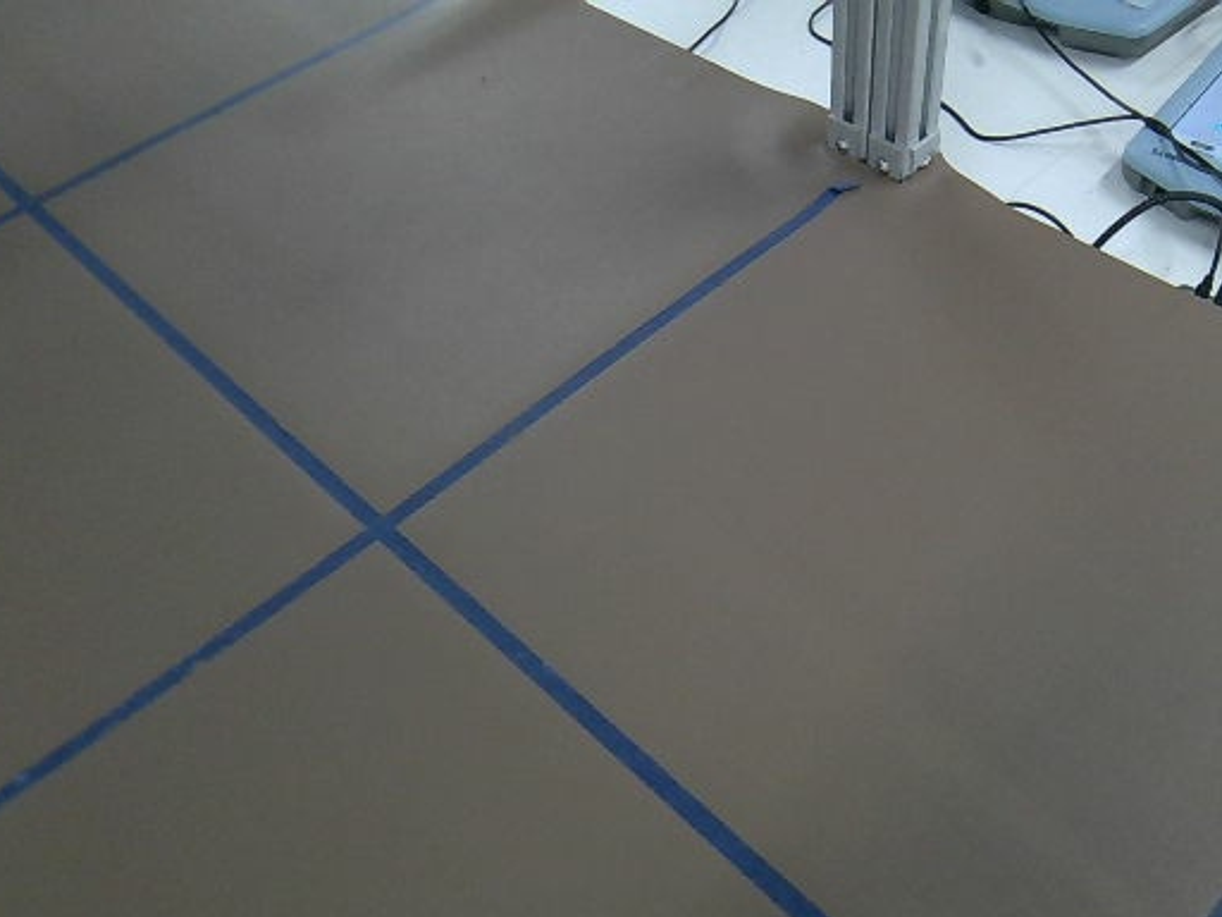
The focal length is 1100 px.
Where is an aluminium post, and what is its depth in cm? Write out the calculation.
Location: (886, 82)
Endpoints: (829, 90), (941, 90)
Apparent span = 941 - 829 = 112 px
Physical span ≈ 6.9 cm
Depth = focal length × physical span / apparent span = 1100 × 6.9 / 112 = 67.8 cm
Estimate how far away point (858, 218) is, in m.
0.659
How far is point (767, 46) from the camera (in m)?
0.972
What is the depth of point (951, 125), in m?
0.889
